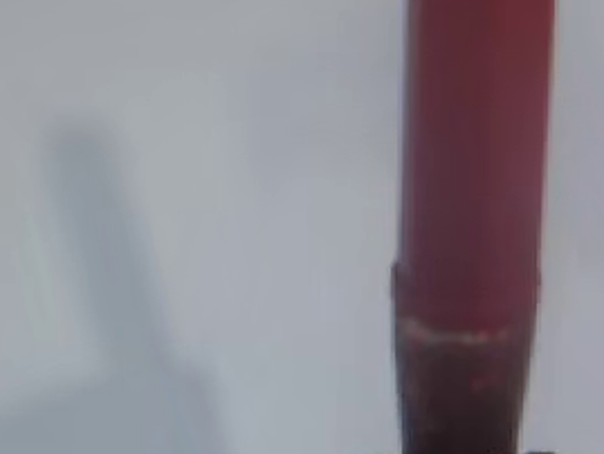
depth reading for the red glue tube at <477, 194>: 9.4cm
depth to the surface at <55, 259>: 24.1cm
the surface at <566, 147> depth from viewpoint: 25.4cm
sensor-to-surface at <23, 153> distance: 24.7cm
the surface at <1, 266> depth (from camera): 24.0cm
